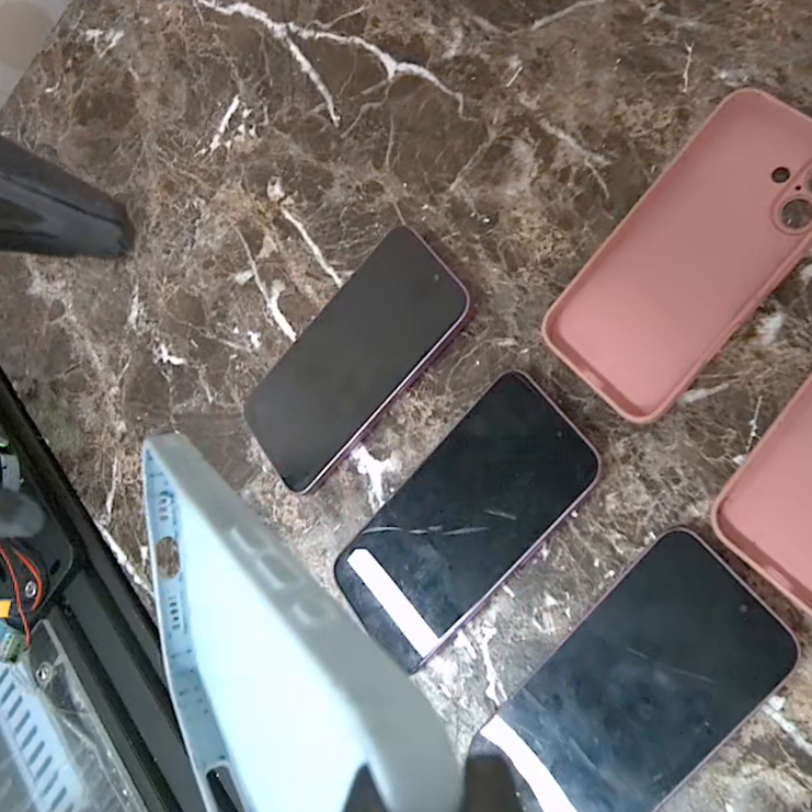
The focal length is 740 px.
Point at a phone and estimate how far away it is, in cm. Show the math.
Pixel: (510, 470)
Edge pixels: (413, 473), (515, 569)
Size in pixels = √((515 - 413)² + (569 - 473)²) = 140 px
Real size ≈ 7.0 cm
Distance = focal length · real size / size in pixels = 740 · 7.0 / 140 = 37.0 cm
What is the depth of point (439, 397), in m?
0.395
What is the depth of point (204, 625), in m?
0.188
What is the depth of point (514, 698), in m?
0.342
